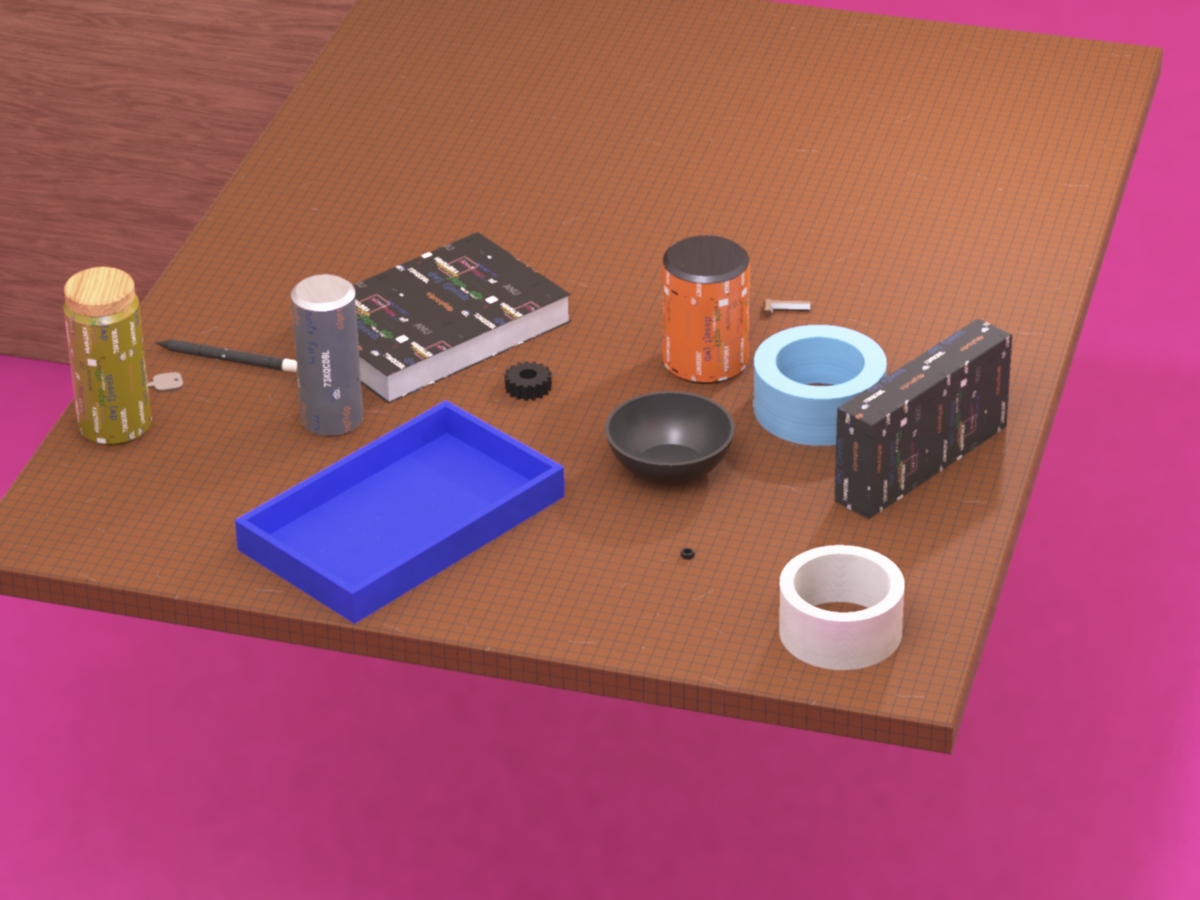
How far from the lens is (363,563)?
2.81 metres

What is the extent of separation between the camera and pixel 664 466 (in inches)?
112.07

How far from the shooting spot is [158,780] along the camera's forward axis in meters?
3.57

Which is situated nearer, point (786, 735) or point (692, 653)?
point (692, 653)

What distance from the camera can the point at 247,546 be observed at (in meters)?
2.81

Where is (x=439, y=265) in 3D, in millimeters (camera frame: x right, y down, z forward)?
(-143, -165, 3121)

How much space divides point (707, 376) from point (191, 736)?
88.7 cm

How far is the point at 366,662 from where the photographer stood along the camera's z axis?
372.3 centimetres

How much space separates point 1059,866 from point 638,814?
42.3cm

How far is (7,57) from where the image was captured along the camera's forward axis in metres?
3.96

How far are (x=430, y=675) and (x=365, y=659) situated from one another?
76mm

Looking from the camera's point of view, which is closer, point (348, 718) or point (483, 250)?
point (483, 250)

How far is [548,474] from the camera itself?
2856 mm

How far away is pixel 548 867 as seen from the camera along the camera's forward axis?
11.334ft

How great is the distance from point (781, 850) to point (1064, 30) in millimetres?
1749

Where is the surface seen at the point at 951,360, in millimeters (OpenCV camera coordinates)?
(289, -73, 2867)

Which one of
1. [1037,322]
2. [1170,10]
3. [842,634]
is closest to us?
[842,634]

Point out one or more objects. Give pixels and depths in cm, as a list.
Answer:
- tray (399, 510): 286.4 cm
- gear (528, 381): 299.4 cm
